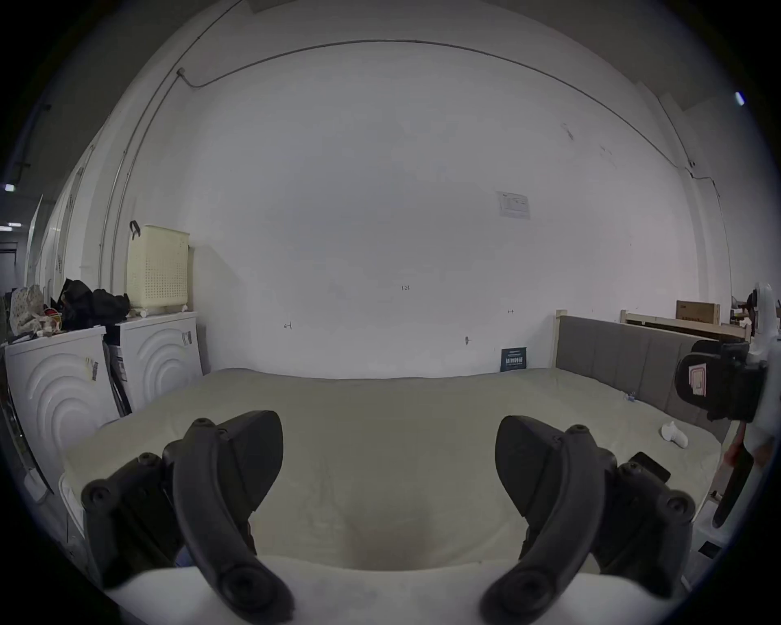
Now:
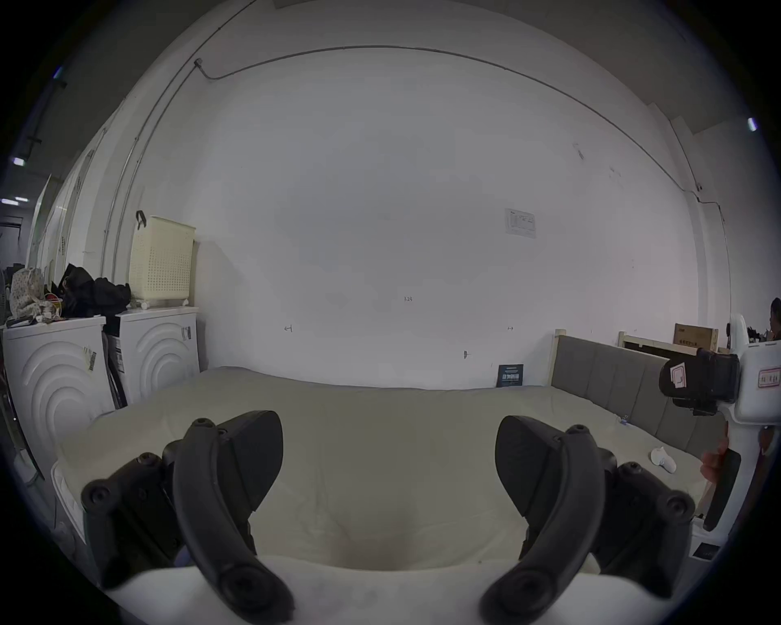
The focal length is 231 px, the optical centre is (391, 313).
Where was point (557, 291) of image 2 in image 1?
[555, 272]
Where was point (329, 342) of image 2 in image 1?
[329, 336]
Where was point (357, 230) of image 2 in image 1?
[350, 223]
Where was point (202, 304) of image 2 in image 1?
[201, 308]
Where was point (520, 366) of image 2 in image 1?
[523, 349]
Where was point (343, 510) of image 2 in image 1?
[349, 501]
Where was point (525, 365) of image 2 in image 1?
[528, 348]
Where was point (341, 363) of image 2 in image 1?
[343, 357]
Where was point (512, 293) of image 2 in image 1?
[510, 276]
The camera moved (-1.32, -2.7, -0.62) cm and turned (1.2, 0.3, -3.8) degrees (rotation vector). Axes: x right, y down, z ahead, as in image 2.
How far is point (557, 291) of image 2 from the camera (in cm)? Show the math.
In image 1: (555, 272)
Lens distortion: too large to triangulate
Depth ≈ 121.2 cm
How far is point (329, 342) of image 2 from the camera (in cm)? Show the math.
In image 1: (329, 336)
Lens distortion: small
Without the rotation = (329, 336) rotated by (-1.2, -0.3, 3.8) degrees = (326, 337)
Disparity in y = 337 - 342 = -5 px, too small to triangulate
Depth ≈ 119.2 cm
